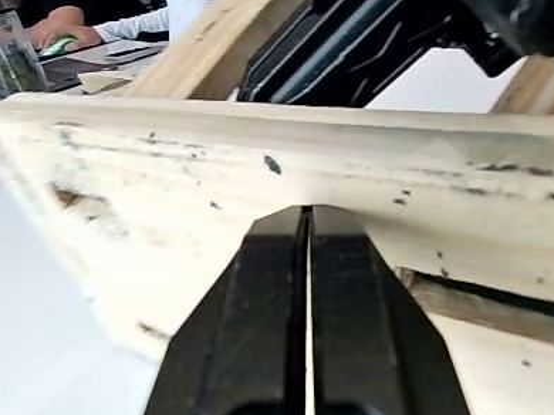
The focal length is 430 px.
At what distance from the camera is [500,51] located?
0.10 metres

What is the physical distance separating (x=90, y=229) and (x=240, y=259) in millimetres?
124

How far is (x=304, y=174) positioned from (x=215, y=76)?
8.1cm

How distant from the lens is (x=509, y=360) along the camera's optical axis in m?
0.10

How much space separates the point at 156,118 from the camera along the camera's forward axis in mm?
120

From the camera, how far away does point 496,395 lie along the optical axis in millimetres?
106

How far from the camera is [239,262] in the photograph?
7.7 centimetres

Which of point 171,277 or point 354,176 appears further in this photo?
point 171,277

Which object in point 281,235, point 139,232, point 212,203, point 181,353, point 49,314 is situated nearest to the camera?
point 181,353

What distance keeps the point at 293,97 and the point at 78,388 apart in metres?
0.19

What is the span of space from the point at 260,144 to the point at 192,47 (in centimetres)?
9.7

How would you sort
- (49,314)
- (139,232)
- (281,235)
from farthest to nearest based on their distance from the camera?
(49,314) > (139,232) > (281,235)

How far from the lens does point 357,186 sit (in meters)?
0.10

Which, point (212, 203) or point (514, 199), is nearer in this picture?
point (514, 199)

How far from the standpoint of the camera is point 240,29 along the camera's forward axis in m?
0.17

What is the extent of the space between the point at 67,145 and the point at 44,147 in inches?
0.50

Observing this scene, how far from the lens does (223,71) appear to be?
16.6 centimetres

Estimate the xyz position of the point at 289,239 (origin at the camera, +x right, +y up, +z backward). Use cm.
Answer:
(0.2, -0.6, -8.2)

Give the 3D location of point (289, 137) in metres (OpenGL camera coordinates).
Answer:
(0.003, 0.016, -0.099)

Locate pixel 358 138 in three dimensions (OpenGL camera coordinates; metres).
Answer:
(0.017, 0.014, -0.088)

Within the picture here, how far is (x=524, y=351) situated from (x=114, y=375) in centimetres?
19.5

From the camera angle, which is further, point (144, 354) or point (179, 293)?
point (144, 354)

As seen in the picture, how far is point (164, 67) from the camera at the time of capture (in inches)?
7.04
